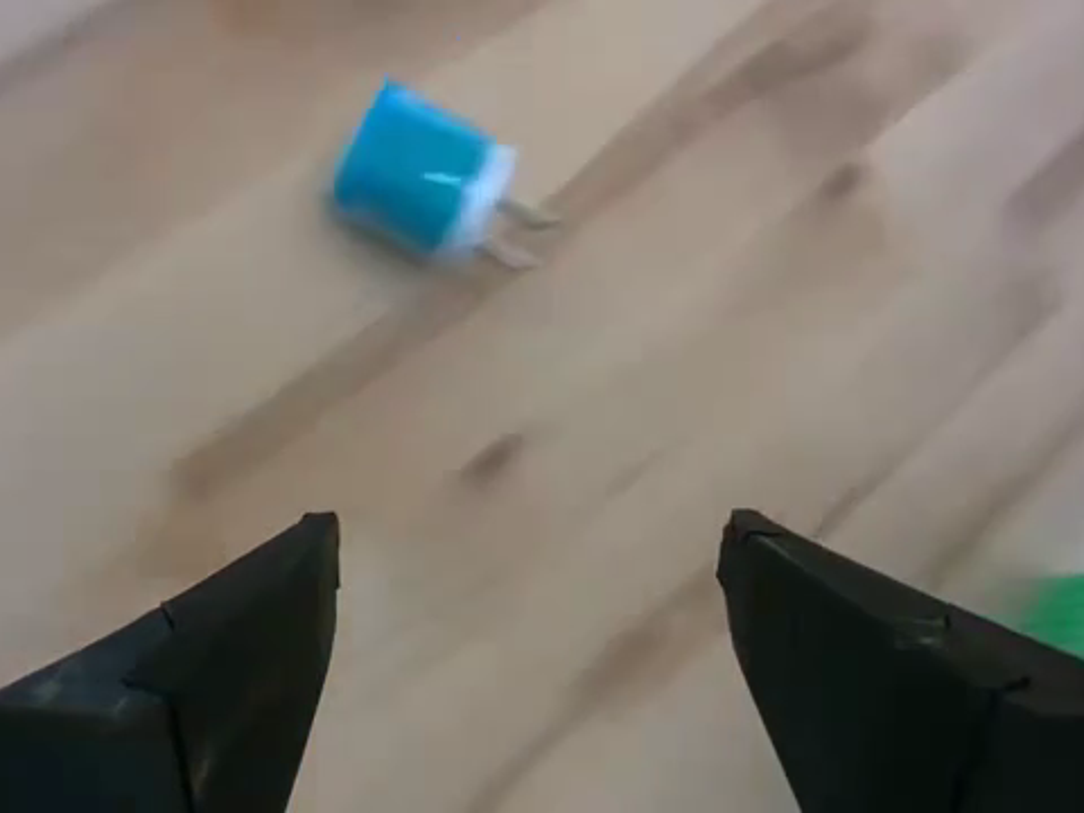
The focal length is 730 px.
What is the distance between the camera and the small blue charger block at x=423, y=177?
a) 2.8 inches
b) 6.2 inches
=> b
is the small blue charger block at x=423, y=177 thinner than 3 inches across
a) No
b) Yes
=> b
